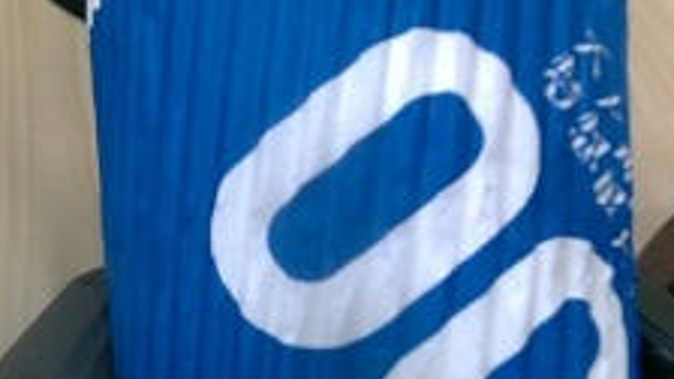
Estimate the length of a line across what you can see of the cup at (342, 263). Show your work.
Real size ≈ 5.2 cm
Endpoints: (109, 271), (629, 254)
Apparent size = √((629 − 109)² + (271 − 254)²) = 520 px
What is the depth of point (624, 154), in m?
0.063
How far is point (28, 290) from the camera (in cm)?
18.2
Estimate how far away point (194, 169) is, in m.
0.061
